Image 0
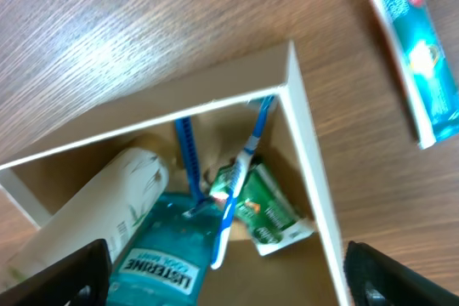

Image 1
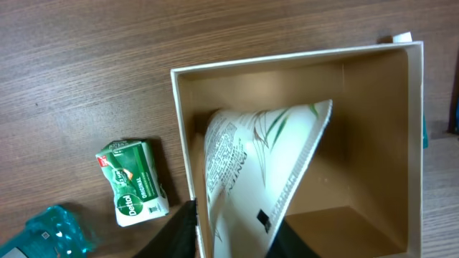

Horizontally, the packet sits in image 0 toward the right.
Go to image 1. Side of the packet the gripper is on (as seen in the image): right
